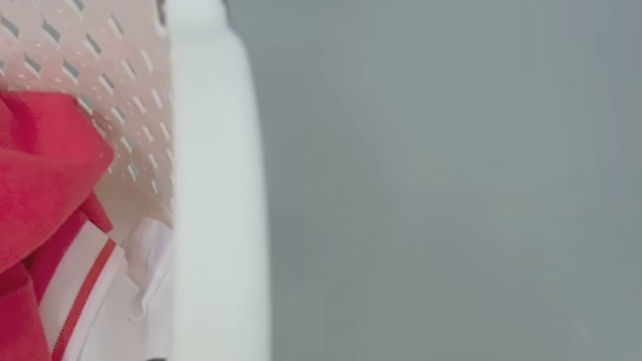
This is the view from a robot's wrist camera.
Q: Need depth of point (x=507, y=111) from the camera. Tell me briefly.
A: Looks like 24.0cm.
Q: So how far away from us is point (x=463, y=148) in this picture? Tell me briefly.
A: About 23.5cm.
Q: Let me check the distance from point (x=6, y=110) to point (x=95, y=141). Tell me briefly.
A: Somewhere around 2.5cm.
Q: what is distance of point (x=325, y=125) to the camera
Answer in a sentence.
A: Its depth is about 23.4cm.
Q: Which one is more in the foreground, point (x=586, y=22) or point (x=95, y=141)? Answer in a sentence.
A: The closer one is point (x=95, y=141).
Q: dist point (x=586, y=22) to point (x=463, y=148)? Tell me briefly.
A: 6.6cm or so.
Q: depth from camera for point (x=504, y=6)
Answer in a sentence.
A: That's 25.1cm.
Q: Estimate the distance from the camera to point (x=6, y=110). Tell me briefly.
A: Looks like 14.4cm.
